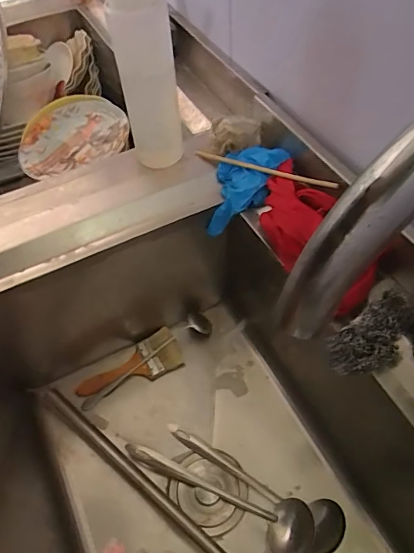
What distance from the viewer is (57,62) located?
0.987 metres

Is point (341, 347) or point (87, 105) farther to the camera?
point (87, 105)

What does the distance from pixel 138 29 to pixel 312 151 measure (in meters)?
0.241

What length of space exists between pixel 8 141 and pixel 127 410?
598 mm

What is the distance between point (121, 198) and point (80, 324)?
0.203 meters

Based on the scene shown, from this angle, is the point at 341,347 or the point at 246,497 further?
the point at 246,497

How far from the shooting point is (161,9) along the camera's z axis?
0.459 meters

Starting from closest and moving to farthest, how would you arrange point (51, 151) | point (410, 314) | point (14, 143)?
point (410, 314), point (51, 151), point (14, 143)

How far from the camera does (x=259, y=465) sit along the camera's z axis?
2.036ft

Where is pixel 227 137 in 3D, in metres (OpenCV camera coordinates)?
(0.028, -0.190, 0.584)

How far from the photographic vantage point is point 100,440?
623 mm

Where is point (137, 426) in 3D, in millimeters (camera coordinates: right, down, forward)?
(-108, 231, 661)

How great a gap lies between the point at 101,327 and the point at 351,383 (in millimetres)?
392

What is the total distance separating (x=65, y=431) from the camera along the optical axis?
643 millimetres

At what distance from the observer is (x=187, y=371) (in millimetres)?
713

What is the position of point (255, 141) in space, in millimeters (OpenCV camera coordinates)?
(66, -184, 580)

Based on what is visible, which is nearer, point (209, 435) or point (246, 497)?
point (246, 497)

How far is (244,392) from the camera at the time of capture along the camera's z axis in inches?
26.88

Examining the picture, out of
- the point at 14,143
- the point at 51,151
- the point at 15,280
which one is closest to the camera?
the point at 15,280

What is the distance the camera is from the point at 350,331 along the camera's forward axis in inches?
17.15

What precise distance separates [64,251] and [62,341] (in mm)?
170

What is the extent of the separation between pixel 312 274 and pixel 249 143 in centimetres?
46.3

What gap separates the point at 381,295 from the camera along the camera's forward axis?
43.6 centimetres
